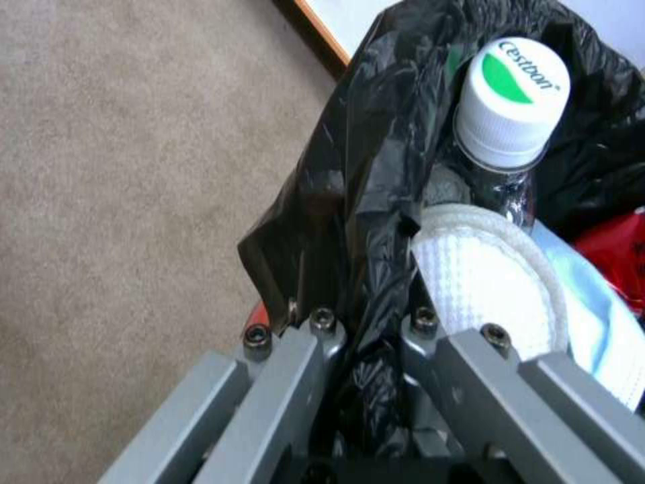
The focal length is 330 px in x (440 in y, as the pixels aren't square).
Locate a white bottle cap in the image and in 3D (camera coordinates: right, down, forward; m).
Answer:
(514, 90), at (0.062, -0.037, 0.107)

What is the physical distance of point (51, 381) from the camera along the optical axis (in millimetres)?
423

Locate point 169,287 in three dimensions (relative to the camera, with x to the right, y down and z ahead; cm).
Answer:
(-26.1, 6.0, 55.7)

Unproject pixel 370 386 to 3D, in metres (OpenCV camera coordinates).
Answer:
(0.013, 0.030, 0.089)

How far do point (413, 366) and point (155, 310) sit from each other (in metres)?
0.533

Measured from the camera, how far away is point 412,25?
106 mm

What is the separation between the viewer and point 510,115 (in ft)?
0.344

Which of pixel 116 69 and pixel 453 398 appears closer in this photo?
pixel 453 398

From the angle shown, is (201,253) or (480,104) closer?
(480,104)

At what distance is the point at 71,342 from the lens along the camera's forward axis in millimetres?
452

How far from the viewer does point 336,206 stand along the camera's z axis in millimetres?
104

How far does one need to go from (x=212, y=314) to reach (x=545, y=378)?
56.9 cm

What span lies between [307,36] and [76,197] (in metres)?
0.876

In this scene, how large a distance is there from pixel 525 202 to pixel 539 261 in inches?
0.83

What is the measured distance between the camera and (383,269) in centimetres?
9.2

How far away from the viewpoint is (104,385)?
0.454m

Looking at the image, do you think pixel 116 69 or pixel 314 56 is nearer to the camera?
pixel 116 69

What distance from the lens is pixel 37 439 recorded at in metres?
0.397
